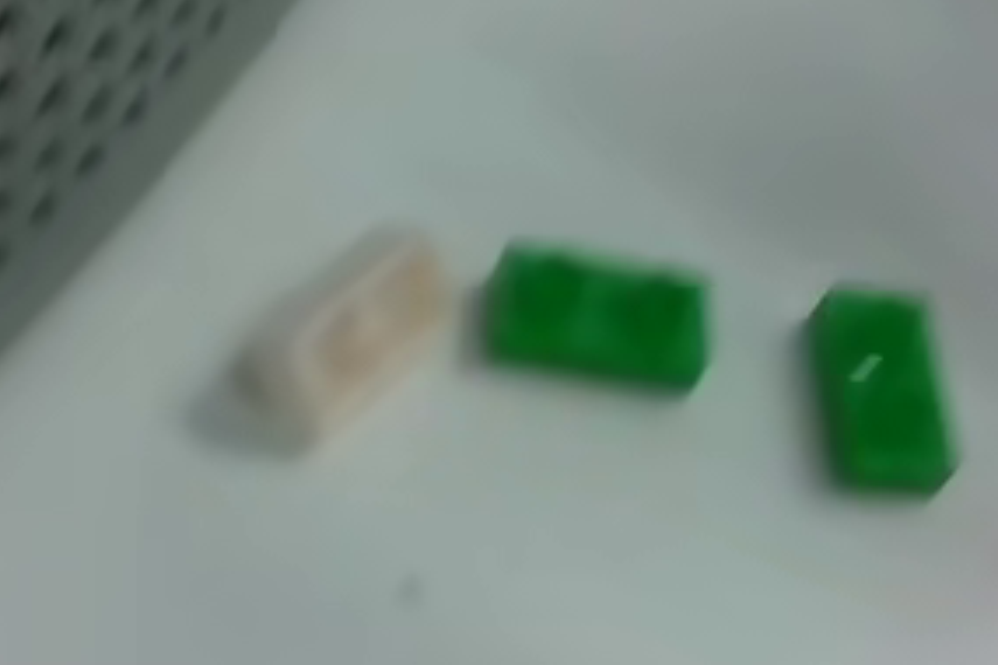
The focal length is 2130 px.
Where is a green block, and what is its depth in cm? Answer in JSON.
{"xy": [572, 313], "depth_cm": 30.8}
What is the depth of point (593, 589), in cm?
29.5
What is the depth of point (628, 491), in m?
0.305
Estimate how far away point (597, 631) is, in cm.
29.1
